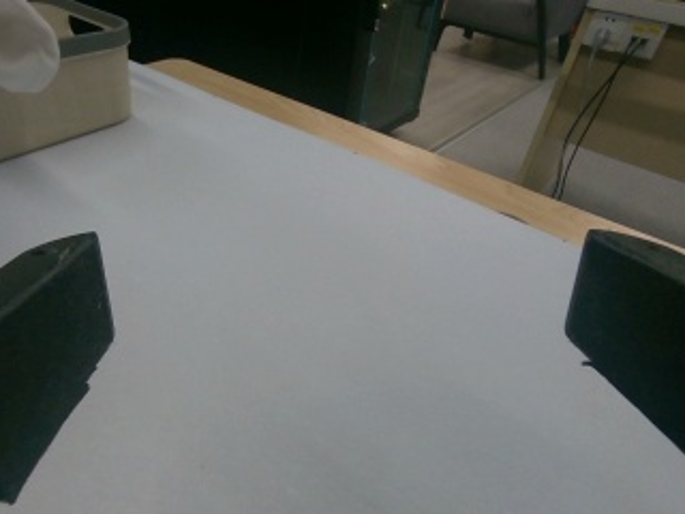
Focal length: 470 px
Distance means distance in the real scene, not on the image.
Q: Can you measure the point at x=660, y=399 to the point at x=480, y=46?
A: 410.1 cm.
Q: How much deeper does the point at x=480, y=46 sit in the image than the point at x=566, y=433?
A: 344.9 cm.
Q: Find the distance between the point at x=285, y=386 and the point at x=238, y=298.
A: 7.2 cm.
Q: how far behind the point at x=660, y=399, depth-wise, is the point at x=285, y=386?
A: 16.2 cm.
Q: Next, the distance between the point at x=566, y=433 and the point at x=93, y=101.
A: 44.5 cm.
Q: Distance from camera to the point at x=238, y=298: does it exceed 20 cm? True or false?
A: True.
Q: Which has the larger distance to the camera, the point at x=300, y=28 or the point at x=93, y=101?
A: The point at x=300, y=28.
